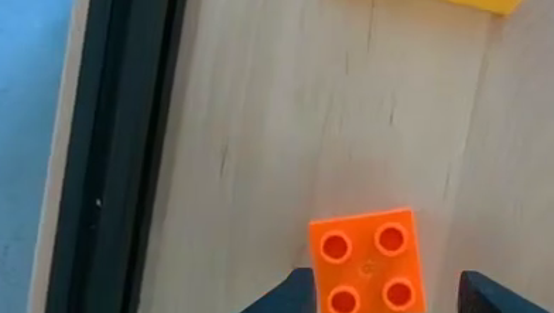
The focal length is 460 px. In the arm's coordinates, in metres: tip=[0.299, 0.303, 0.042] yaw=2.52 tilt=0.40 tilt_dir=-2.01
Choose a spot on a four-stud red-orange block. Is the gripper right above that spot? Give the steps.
Four-stud red-orange block: pixel (366, 265)
Where the gripper would land: (388, 280)
Offset right in the image ≈ -0.006 m
Offset up in the image ≈ 0.005 m
Image right, in the arm's axes = (cos(yaw), sin(yaw)) = (cos(2.52), sin(2.52)) = (-0.813, 0.582)
Image up, in the arm's axes = (-sin(yaw), cos(yaw)) = (-0.582, -0.813)
Move = offset right * image right + offset up * image up = -0.006 * (-0.813, 0.582) + 0.005 * (-0.582, -0.813) = (0.002, -0.008) m
Goal = tip + move = (0.299, 0.303) + (0.002, -0.008) = (0.301, 0.295) m
Length of the move = sqrt(0.002^2 + (-0.008)^2) = 0.008 m
Lined up (within 0.02 m)? 0.008 < 0.02, so yes
